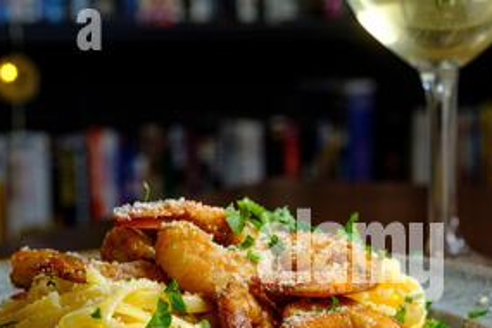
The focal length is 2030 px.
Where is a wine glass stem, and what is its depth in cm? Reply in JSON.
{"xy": [444, 151], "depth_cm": 100.6}
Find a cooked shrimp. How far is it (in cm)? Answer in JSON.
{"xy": [218, 287], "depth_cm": 67.3}
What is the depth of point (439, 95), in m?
1.012
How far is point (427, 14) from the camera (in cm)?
96.1
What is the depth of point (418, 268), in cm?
83.4
